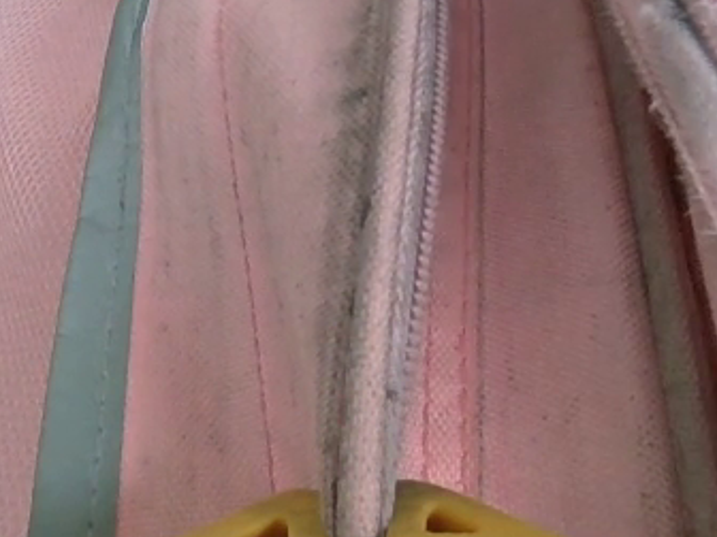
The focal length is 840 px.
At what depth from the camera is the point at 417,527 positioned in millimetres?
82

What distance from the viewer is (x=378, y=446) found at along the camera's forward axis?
0.269 ft

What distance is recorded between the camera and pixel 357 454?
0.267ft

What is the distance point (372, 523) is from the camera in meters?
0.080

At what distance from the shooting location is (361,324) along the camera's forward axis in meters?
0.088

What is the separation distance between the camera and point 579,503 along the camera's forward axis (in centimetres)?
11.4

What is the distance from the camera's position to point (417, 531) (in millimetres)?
81

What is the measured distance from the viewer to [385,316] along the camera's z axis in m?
0.088
